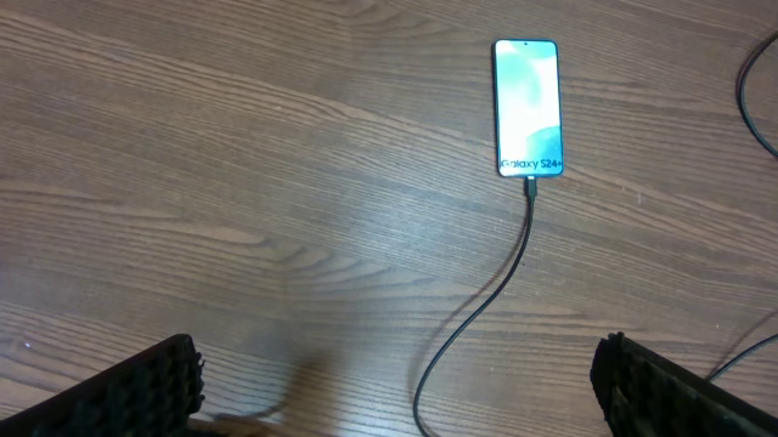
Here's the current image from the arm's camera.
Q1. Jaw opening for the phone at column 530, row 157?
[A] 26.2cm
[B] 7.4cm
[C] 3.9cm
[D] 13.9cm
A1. [B] 7.4cm

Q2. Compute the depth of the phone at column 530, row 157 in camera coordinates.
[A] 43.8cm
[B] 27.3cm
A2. [A] 43.8cm

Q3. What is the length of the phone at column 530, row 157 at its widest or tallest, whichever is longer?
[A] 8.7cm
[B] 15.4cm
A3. [B] 15.4cm

